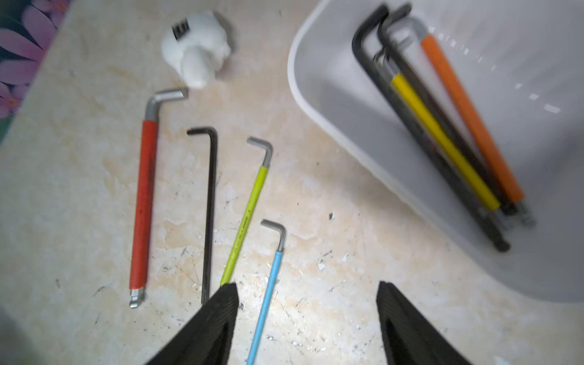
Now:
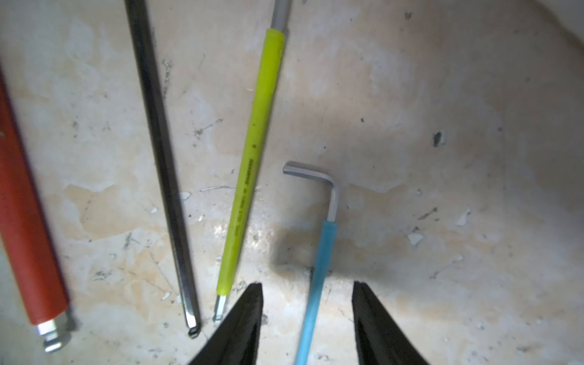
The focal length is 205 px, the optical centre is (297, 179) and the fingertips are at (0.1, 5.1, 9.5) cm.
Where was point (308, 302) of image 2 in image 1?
[264, 297]
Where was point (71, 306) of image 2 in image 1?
[146, 285]
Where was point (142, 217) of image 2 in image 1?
[193, 240]
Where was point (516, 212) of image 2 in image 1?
[370, 257]
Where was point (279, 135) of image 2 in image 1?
[261, 207]
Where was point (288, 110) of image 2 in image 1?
[266, 196]
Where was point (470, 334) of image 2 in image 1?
[352, 332]
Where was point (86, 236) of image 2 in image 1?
[165, 246]
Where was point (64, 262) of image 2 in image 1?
[150, 259]
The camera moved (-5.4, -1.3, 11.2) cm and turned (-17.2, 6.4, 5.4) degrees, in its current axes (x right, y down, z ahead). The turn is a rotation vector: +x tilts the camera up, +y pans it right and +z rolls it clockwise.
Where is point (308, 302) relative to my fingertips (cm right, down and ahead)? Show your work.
Match in image 1: (264, 297)
Lens distortion: small
Corrected for the turn = (264, 297) rotated by (17.2, -6.4, -5.4) degrees = (253, 230)
Parallax in y = 230 - 302 = -72 px
Pixels from centre = 230 - 179 = 51 px
Depth = (focal length * move down - pixels from centre * move ahead) / parallax = (205 * (-1.3) - 51 * 11.2) / (-72) = (-266.5 - 571.2) / (-72) = -837.7 / (-72) = 11.6 cm
Right of the camera ≈ 0.6 cm
Down from the camera ≈ 6.5 cm
Offset = (right, down, depth) - fingertips = (0.6, 6.5, 11.6) - (0.1, 5.1, 9.5) = (0.5, 1.4, 2.1) cm
Would closing now pinch that exact spot? no
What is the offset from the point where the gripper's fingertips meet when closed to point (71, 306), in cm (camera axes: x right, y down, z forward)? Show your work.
Match in image 1: (146, 285)
Lens distortion: small
Corrected for the turn = (146, 285) rotated by (17.2, -6.4, -5.4) degrees = (136, 235)
Parallax in y = 235 - 306 = -71 px
Pixels from centre = 235 - 179 = 56 px
Depth = (focal length * move down - pixels from centre * move ahead) / parallax = (205 * (-1.3) - 56 * 11.2) / (-71) = (-266.5 - 627.2) / (-71) = -893.7 / (-71) = 12.6 cm
Right of the camera ≈ -13.9 cm
Down from the camera ≈ 7.3 cm
Offset = (right, down, depth) - fingertips = (-13.9, 7.3, 12.6) - (0.1, 5.1, 9.5) = (-14.0, 2.2, 3.1) cm
Would closing now pinch that exact spot? no
